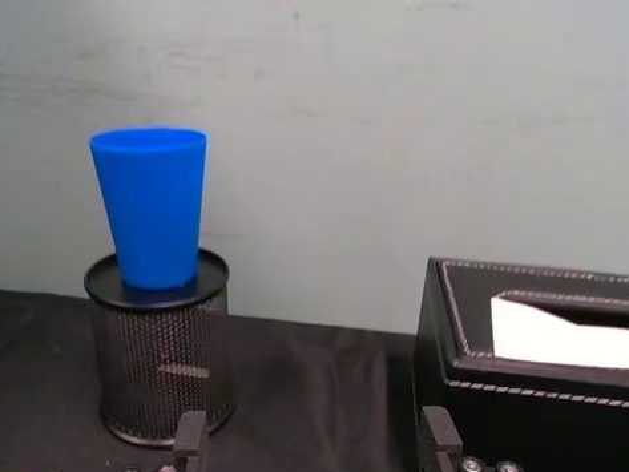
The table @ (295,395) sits 35.8 cm from the camera.
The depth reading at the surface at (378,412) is 34.7 cm.
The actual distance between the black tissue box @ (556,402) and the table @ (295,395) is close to 17.4 cm.
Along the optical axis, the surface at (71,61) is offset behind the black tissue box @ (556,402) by 44.4 cm.
